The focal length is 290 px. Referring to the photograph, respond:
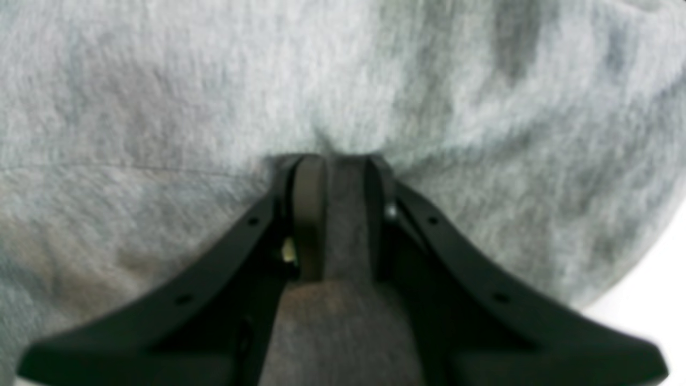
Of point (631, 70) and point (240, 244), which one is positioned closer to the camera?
point (240, 244)

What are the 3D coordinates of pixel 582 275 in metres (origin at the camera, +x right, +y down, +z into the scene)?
(0.092, 0.032, 0.113)

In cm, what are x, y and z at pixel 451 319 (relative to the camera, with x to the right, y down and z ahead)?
(2.4, 2.8, 6.6)

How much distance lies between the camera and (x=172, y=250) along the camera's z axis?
12.0 cm

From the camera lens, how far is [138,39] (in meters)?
0.11

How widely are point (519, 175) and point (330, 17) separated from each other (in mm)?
93

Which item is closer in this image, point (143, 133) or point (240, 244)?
point (240, 244)

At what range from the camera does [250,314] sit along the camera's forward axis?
7.4 cm

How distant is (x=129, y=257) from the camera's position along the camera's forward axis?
121 mm

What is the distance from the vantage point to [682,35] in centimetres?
10.2

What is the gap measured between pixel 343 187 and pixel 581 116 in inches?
3.67

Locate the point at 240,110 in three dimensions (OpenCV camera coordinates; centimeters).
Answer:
(-4.1, -3.2, 11.4)

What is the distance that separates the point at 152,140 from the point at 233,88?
0.130 ft

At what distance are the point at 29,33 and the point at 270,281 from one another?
140 millimetres

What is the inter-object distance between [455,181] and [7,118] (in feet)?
0.60

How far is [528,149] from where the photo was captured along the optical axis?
0.11 meters

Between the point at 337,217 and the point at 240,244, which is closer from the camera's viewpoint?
the point at 240,244

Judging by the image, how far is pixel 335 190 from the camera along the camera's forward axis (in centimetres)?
10.4

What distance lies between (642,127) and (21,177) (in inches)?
9.70

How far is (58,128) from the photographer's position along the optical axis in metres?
0.12

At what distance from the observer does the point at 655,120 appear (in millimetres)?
105
